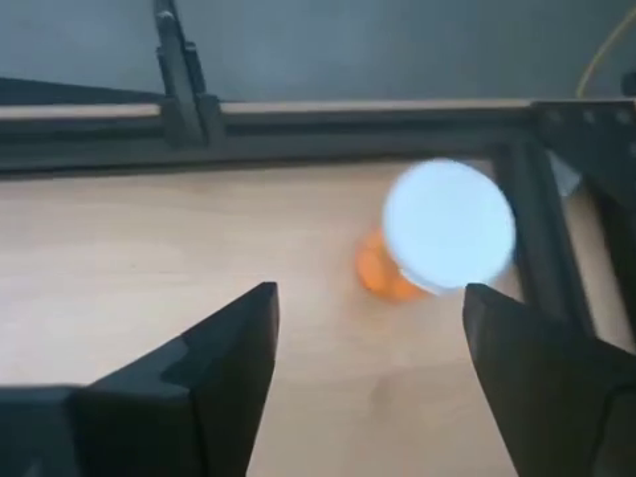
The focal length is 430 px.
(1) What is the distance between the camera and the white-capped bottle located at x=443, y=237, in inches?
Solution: That's 5.7 in.
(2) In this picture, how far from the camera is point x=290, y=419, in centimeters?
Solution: Depth: 18.3 cm.
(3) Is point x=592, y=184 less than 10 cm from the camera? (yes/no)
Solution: No
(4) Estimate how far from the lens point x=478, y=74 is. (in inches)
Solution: The camera is 51.6 in from point x=478, y=74.
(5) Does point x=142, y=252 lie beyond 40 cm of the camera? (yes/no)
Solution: No
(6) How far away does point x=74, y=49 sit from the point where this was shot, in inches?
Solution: Its depth is about 43.4 in.
